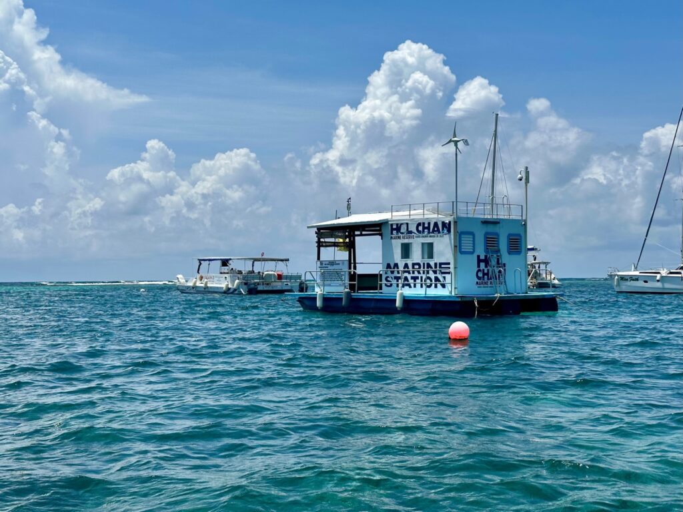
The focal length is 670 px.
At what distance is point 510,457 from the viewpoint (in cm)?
912

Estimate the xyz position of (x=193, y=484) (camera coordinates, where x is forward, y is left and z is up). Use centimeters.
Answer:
(832, 183, -282)

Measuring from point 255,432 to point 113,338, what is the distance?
18.2 metres

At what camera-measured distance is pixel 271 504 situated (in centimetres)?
768

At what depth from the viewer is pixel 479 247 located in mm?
30609

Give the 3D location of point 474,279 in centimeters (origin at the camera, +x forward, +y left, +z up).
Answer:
(3047, -603, -106)

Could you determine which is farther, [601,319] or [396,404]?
[601,319]

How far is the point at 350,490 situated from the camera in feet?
26.3

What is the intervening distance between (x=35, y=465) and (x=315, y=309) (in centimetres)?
2645

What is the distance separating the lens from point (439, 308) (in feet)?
96.4

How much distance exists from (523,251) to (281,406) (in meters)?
22.2

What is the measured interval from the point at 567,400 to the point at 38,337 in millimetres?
22319

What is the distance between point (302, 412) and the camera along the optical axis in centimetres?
1208

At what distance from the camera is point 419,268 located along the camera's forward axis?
31.2 meters

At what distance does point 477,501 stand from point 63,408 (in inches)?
339

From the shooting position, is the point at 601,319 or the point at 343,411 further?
the point at 601,319

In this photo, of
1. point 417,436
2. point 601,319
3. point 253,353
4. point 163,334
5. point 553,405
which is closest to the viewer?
point 417,436

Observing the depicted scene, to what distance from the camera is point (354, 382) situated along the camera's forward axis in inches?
597

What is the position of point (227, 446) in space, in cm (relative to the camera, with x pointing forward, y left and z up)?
(999, 170, -283)

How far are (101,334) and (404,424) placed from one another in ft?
68.8

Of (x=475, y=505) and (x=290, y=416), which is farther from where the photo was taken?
(x=290, y=416)

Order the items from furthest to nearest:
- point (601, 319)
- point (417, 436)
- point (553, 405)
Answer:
point (601, 319) > point (553, 405) > point (417, 436)

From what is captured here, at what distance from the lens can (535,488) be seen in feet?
26.1
